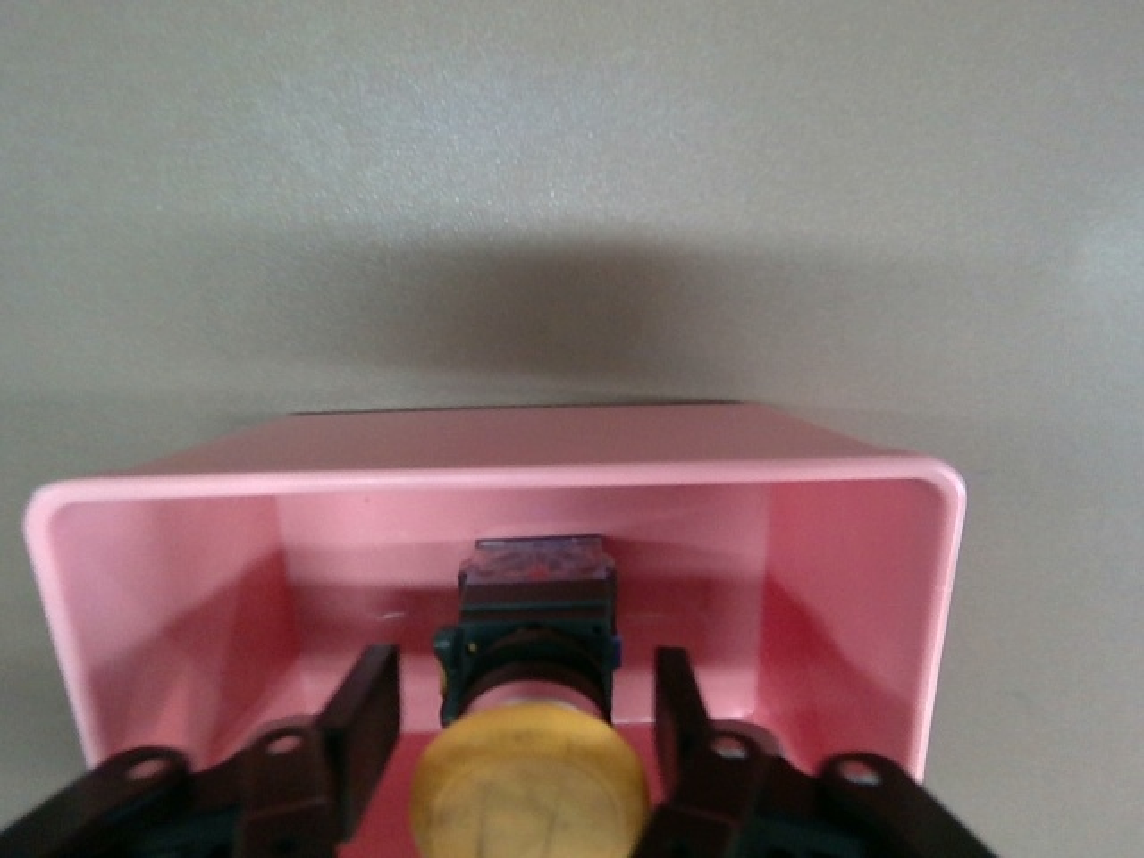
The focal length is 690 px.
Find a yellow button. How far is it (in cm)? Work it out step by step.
Position in the image: (529, 778)
Opposite edges: (413, 779), (644, 779)
Size in the image = 644 - 413 = 231 px
True size ≈ 3.6 cm
Depth = focal length * true size / size in the image = 690 * 3.6 / 231 = 10.8 cm
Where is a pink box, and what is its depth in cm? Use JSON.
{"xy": [858, 538], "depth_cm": 13.8}
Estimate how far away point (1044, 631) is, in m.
0.198
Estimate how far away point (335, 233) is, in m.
0.161
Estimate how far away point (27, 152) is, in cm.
15.3
